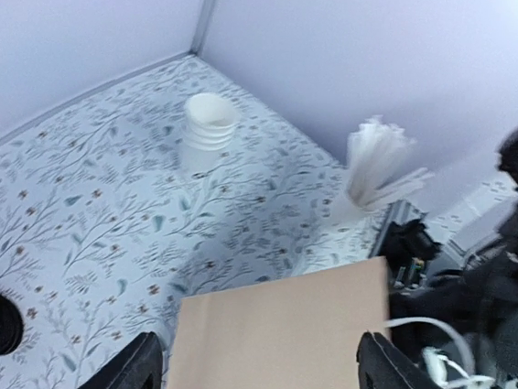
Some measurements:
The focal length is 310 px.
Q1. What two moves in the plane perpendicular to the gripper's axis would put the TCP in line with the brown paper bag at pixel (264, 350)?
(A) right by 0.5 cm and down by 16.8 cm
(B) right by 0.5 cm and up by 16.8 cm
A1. A

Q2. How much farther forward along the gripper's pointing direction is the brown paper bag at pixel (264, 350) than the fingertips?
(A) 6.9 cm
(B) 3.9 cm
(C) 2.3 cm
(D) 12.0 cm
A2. D

